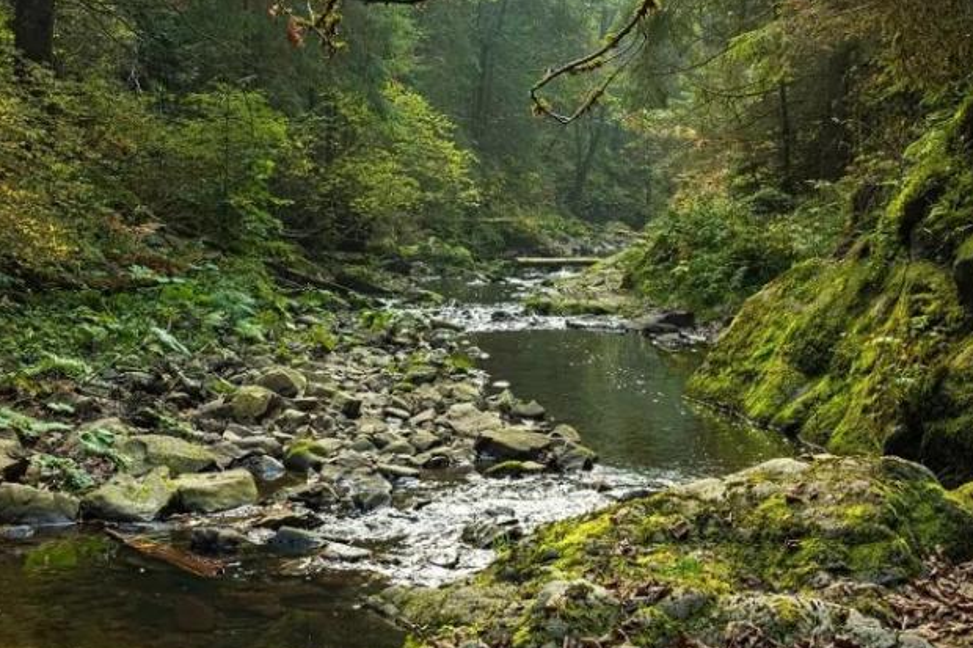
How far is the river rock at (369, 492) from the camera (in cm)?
715.6
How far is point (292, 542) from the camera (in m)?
6.125
